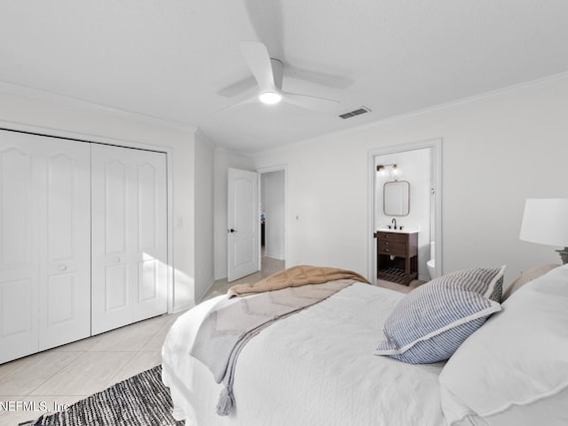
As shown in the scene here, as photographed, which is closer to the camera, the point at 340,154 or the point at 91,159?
the point at 91,159

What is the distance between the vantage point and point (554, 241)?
1579 millimetres

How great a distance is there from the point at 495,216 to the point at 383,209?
2.65m

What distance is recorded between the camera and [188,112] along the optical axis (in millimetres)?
2834

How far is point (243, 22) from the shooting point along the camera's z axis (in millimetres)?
1484

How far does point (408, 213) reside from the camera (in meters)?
4.80

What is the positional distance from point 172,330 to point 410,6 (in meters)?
2.33

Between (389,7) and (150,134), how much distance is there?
2675 millimetres

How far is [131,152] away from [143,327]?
77.6 inches

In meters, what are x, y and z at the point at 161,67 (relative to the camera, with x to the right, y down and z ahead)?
(-0.94, -1.11, 1.95)

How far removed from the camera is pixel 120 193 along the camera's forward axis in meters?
2.78

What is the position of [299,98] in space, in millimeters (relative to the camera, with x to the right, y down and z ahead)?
(115, -845, 1912)

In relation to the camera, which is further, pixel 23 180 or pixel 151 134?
pixel 151 134

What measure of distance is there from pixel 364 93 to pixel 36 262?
340cm

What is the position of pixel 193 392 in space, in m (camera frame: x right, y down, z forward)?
(-0.51, 1.00, 1.43)

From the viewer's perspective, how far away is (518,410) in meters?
0.64

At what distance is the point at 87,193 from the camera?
8.40 ft

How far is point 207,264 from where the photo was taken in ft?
13.4

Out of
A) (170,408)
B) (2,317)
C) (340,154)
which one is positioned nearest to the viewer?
(170,408)

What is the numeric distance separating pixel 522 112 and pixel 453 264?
5.00ft

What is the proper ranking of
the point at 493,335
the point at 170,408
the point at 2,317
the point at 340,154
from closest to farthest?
the point at 493,335
the point at 170,408
the point at 2,317
the point at 340,154

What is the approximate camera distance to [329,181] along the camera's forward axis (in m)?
3.75
